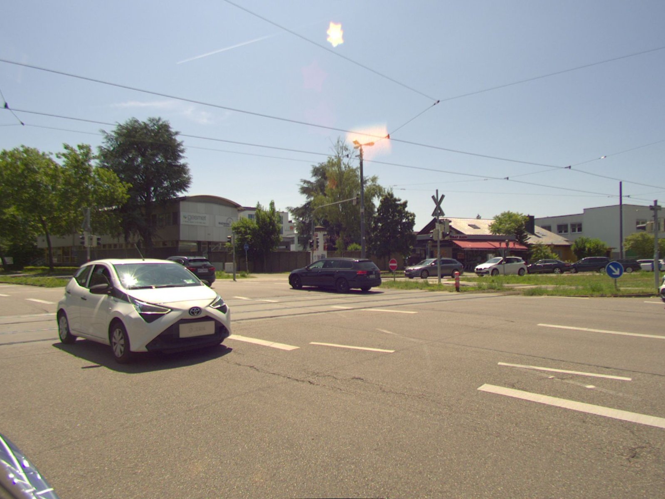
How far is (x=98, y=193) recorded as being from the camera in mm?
41169

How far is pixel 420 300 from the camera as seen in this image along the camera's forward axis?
14.1 meters

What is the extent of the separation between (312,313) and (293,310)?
1.05 metres

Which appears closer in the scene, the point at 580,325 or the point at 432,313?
the point at 580,325

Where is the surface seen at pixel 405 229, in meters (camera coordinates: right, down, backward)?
(7.36, -1.97, -41.50)

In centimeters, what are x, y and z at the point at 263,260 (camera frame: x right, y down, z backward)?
(-763, 114, -4620)

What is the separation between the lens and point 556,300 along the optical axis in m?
12.9

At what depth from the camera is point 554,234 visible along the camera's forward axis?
71665mm

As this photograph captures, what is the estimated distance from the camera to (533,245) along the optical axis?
49.9m

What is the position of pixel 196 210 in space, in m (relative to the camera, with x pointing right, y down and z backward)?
(-17.32, -4.84, -53.29)

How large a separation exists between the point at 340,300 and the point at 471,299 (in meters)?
4.55

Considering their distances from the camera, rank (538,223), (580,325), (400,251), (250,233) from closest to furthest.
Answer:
1. (580,325)
2. (400,251)
3. (250,233)
4. (538,223)

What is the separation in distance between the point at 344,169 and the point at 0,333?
3526cm

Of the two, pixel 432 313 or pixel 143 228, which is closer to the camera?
pixel 432 313

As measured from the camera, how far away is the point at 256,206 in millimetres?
46559

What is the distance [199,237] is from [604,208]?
198 feet

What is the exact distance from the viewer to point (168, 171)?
5038 centimetres

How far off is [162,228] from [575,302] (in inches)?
1967

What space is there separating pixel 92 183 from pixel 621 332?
45.2 m

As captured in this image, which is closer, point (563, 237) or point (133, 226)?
point (133, 226)

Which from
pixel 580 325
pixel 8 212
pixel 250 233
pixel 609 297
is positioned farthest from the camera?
pixel 8 212

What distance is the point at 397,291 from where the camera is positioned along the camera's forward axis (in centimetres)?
1874

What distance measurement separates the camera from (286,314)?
11049mm
